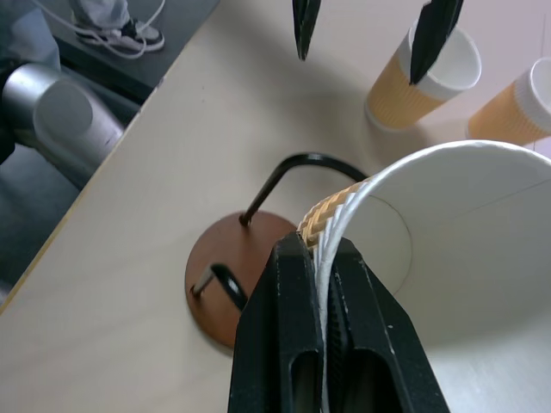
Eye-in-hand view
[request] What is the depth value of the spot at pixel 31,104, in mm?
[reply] 330
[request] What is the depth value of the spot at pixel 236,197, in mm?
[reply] 276
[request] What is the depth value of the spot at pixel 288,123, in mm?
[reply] 317
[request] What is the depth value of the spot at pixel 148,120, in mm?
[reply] 279
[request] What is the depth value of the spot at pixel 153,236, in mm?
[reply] 249
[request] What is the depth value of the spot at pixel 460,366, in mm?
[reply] 113
